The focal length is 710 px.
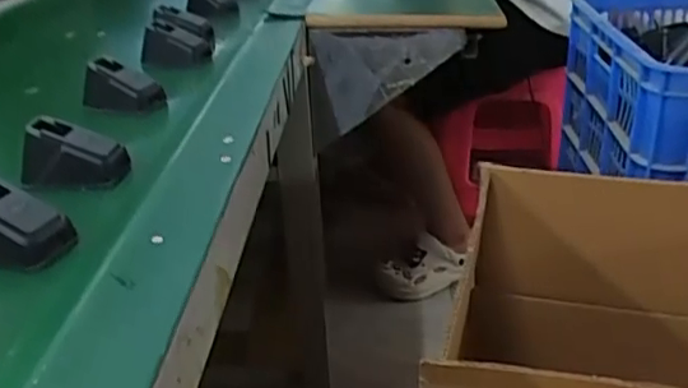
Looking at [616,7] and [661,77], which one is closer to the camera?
[661,77]

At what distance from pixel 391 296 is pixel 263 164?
104.8cm

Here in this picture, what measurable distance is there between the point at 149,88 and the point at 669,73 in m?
0.521

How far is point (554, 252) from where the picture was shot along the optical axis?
0.855 metres

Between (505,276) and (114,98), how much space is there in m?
0.518

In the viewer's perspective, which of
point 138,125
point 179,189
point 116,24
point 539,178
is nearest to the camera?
point 179,189

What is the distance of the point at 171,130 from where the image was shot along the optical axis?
657 mm

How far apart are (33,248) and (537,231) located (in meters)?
0.605

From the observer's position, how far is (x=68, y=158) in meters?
0.487

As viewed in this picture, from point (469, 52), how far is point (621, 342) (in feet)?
1.350

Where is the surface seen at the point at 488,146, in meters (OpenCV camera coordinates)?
(0.403, -0.133, 1.980)

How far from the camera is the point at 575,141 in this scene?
1094mm

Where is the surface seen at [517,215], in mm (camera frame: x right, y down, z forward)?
(207, 25, 847)

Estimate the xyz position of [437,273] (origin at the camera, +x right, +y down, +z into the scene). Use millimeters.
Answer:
(206, 175, 1563)

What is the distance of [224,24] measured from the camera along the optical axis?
952 millimetres

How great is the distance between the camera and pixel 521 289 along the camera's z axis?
893 mm

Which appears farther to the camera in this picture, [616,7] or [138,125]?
[616,7]

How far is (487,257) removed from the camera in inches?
34.86

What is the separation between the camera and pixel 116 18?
1328 millimetres

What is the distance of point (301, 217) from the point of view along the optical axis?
1.059 meters

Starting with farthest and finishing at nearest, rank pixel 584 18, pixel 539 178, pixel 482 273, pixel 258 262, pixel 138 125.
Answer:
pixel 258 262
pixel 584 18
pixel 482 273
pixel 539 178
pixel 138 125

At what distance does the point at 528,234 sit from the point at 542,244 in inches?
0.80
